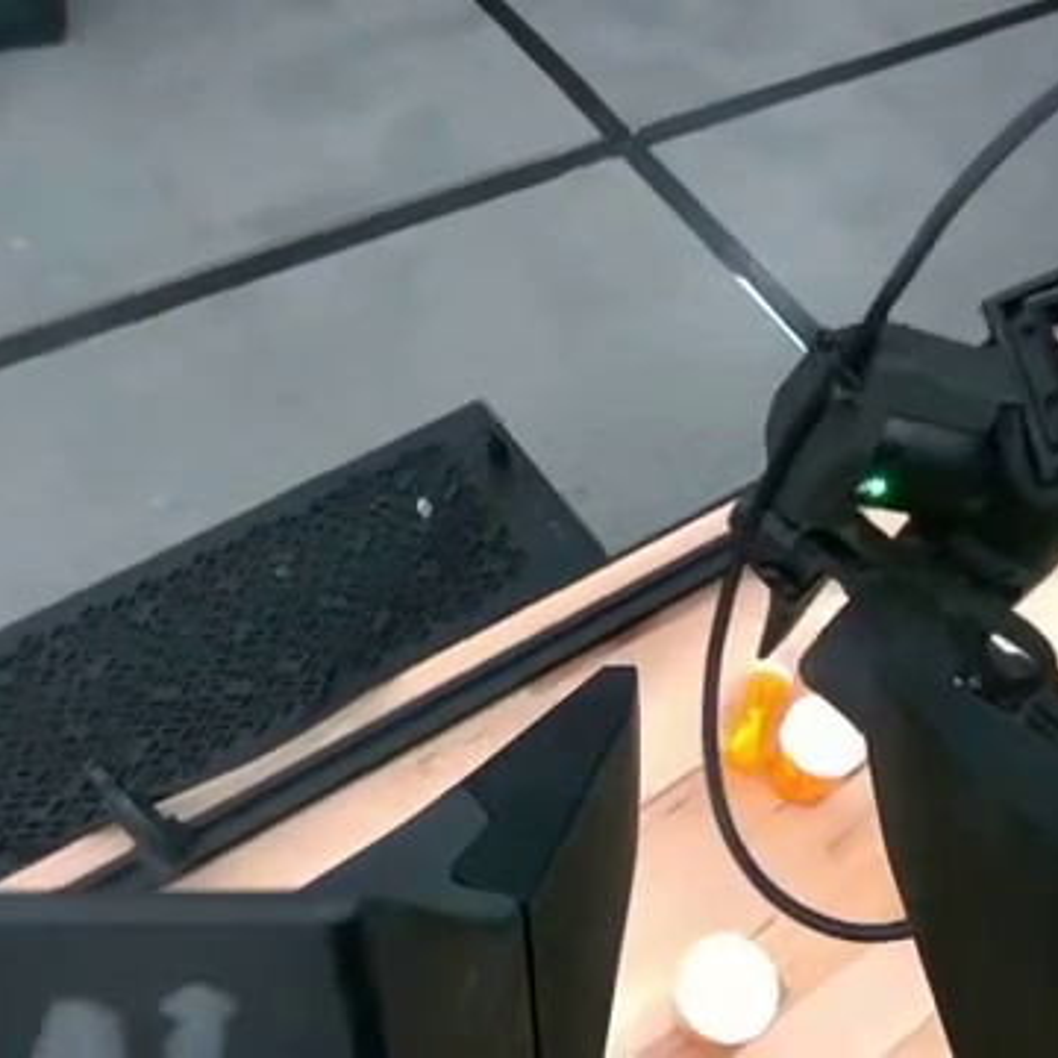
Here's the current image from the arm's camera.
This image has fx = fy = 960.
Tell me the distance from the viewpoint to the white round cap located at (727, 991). 16.8 in
